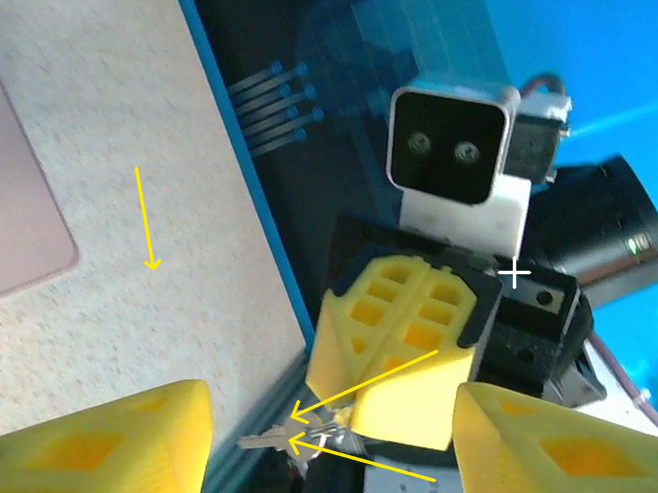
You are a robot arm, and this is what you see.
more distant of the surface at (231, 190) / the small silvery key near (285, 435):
the surface at (231, 190)
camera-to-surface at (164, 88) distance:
60.5 cm
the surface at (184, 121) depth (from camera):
62.6 cm
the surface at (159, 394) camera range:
8.4 cm
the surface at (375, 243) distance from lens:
20.0 cm
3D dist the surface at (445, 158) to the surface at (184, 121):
52.7 cm
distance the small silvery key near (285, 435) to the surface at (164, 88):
56.9 cm
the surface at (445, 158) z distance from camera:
17.6 cm
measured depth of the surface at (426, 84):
16.8 cm
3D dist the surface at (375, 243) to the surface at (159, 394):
12.9 cm
